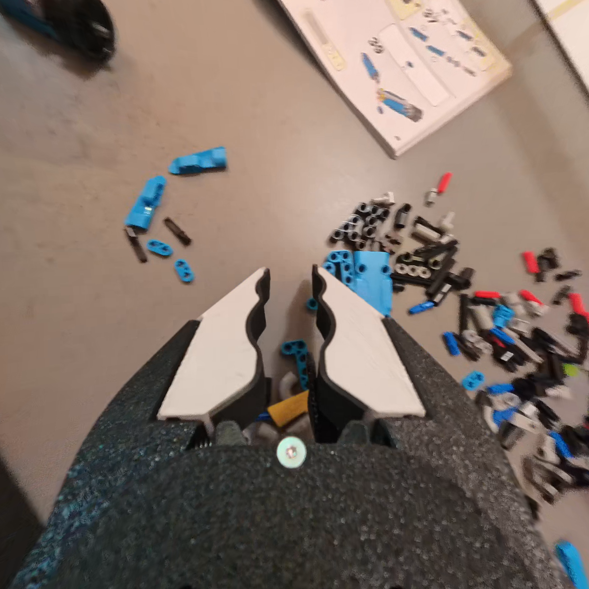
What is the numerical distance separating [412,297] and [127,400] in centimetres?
16.5

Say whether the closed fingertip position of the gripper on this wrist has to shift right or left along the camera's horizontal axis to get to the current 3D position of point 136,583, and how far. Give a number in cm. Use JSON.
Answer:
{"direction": "left", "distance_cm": 2.3}

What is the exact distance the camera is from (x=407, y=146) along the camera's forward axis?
0.589 ft

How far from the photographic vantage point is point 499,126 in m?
0.19

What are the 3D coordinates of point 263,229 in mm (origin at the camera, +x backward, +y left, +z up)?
(-167, 21, 44)

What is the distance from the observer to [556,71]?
0.20 m

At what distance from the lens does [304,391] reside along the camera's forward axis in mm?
149

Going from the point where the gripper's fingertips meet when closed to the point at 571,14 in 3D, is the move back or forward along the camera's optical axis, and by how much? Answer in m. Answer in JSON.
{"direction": "forward", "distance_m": 0.051}

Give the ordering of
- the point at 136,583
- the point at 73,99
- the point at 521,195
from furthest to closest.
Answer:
1. the point at 521,195
2. the point at 73,99
3. the point at 136,583

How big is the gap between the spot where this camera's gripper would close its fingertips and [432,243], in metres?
0.10

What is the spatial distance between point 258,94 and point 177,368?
0.641ft

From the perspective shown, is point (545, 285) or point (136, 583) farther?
point (545, 285)

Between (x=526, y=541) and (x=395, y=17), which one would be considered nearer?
(x=526, y=541)

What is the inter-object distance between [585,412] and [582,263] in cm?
10.6

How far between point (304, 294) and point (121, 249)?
0.12 meters

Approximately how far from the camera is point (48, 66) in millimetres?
167

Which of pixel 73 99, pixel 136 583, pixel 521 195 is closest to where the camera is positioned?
pixel 136 583

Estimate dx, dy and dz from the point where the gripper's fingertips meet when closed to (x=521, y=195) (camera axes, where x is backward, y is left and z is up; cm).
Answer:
(-3.3, -17.1, 5.9)

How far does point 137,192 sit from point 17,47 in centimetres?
13.0

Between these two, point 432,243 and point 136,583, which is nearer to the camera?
point 136,583

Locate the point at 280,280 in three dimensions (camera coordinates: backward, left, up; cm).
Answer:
(-16.4, 0.9, 0.9)

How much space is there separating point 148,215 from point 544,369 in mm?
281

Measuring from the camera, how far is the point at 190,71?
175 millimetres

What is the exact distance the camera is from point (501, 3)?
204 millimetres

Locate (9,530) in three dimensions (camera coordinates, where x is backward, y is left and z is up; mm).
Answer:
(-124, 143, -118)

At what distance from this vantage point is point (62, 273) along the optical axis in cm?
15.2

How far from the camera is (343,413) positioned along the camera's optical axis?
0.230 feet
